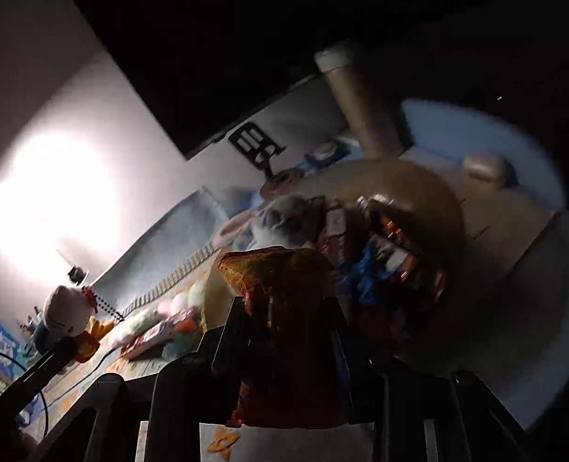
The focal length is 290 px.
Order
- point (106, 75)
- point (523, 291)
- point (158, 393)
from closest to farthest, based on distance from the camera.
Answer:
point (158, 393)
point (523, 291)
point (106, 75)

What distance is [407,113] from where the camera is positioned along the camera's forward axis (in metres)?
0.386

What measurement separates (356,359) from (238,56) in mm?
426

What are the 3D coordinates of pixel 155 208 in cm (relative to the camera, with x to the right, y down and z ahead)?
(-25.8, -4.5, 52.8)

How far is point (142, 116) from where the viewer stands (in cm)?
44.8

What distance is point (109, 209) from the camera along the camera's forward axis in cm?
49.4

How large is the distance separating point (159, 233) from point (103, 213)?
138 millimetres

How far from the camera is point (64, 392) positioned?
0.414 m

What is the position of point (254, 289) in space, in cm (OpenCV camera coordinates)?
(-1.2, 2.2, 10.8)

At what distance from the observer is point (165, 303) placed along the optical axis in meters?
0.411

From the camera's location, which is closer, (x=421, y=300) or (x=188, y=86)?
(x=421, y=300)

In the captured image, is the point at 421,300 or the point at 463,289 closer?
the point at 421,300

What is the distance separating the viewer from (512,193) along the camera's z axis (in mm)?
260

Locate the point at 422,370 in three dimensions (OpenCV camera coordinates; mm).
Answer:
(117, 118, 200)

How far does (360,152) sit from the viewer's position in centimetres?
49.3

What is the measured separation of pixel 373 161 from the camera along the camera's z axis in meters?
0.324

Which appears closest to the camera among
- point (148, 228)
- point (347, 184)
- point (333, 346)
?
point (333, 346)

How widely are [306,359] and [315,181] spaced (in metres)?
0.298

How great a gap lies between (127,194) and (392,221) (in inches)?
18.77

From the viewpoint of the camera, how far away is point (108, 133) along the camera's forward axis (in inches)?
17.13

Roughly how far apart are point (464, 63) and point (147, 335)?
0.911m

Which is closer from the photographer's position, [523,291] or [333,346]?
[333,346]
